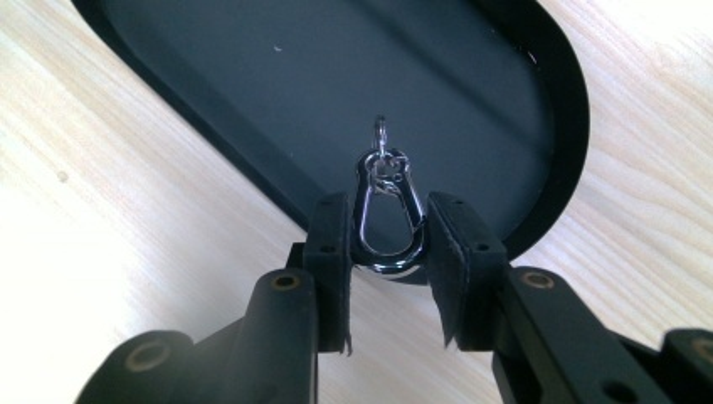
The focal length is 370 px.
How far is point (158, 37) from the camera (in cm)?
20.2
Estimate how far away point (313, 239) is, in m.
0.081
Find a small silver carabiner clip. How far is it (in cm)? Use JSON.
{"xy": [382, 165], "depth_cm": 12.3}
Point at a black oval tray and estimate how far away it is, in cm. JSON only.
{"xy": [281, 71], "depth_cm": 20.1}
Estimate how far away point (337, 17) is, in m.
0.201
